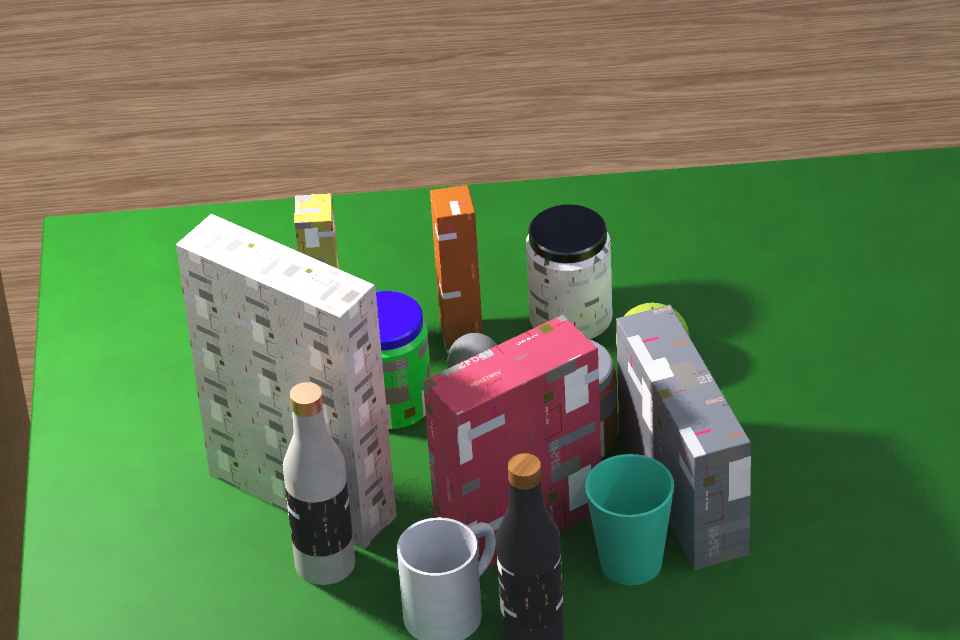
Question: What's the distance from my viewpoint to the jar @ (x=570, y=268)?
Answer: Roughly 10.7 ft

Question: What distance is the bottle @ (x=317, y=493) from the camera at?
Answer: Roughly 9.9 ft

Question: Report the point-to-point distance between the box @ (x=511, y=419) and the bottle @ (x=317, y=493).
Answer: Roughly 0.7 ft

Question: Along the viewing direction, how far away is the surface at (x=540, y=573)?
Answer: Roughly 9.6 ft

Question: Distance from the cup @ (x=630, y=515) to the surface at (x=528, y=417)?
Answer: Roughly 0.4 ft

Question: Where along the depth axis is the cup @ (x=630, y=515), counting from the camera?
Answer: Roughly 9.9 ft

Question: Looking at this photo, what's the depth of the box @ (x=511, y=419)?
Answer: Roughly 9.8 ft

